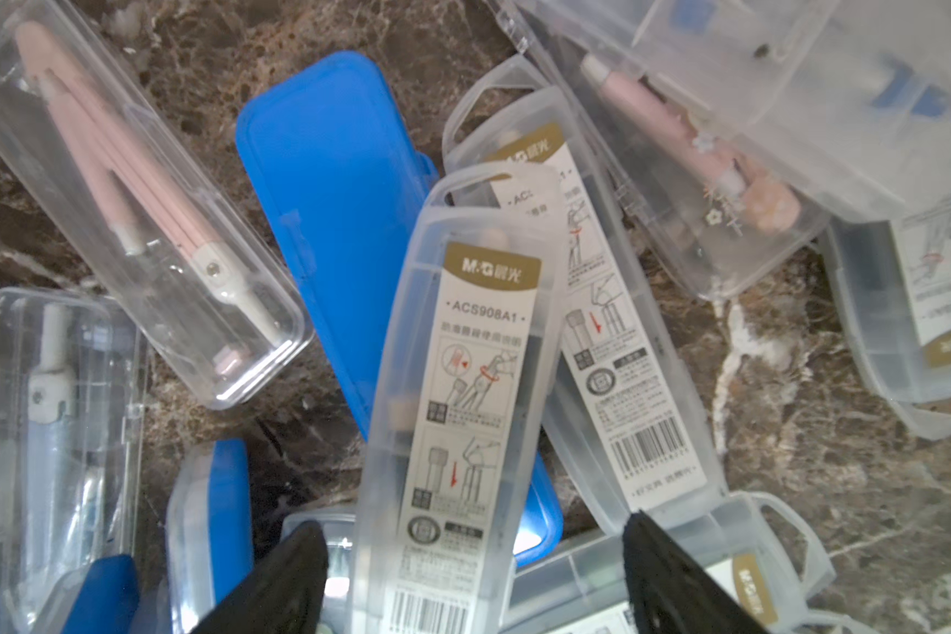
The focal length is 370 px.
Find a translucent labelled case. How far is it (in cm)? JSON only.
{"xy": [81, 138], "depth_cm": 12.0}
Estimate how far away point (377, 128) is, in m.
0.109
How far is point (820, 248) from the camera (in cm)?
12.0
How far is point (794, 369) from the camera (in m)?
0.125
